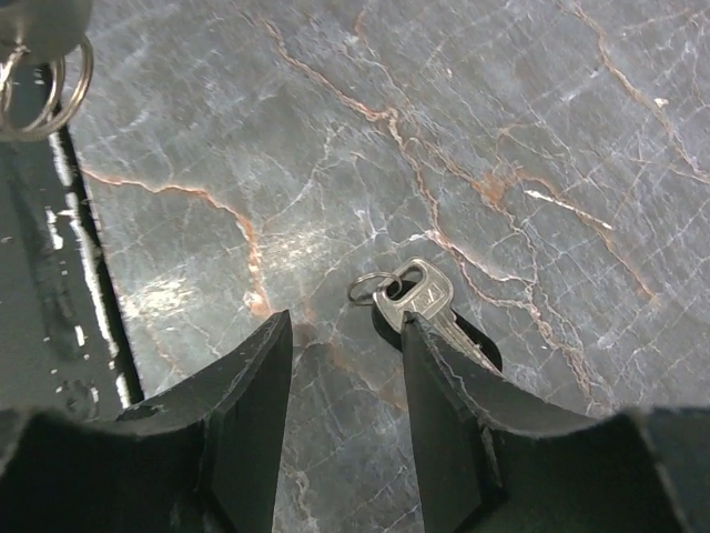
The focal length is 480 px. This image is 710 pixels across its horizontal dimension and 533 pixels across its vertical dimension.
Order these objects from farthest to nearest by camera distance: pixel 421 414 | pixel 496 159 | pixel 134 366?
pixel 496 159, pixel 134 366, pixel 421 414

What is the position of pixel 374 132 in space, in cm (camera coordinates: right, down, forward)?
(0.7, -4.9, 17.5)

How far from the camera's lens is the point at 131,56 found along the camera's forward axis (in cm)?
17.7

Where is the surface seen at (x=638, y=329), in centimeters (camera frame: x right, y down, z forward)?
(9.8, 2.2, 16.5)

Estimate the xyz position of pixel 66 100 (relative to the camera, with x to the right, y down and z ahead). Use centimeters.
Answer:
(-10.5, -6.0, 17.2)

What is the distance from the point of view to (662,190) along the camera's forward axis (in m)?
0.18

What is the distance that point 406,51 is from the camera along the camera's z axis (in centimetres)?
18.3

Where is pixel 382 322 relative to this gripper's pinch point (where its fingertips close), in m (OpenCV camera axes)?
(0.012, 0.001, 0.010)

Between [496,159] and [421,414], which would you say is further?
[496,159]

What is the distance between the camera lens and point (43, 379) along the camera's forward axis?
0.500 ft

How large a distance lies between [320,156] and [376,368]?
7.7 cm

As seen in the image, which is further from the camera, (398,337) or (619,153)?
(619,153)

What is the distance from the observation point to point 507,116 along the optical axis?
17.9 cm

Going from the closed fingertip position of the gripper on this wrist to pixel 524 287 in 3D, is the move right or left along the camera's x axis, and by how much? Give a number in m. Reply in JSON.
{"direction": "right", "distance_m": 0.061}

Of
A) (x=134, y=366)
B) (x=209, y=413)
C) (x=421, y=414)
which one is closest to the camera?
(x=209, y=413)

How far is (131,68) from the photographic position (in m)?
0.18

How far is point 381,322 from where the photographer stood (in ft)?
0.52

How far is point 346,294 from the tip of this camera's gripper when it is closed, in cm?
1.5

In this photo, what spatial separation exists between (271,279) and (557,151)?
0.11 m

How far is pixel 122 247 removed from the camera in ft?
0.53

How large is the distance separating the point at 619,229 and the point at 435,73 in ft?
0.29

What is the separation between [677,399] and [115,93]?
22.4 centimetres

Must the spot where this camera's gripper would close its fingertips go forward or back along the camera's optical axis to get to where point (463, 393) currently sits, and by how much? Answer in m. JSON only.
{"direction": "back", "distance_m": 0.065}

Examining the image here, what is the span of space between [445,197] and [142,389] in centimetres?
12.1

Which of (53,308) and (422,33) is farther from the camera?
(422,33)

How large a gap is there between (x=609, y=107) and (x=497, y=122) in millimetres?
44

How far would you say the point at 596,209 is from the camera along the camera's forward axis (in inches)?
6.81
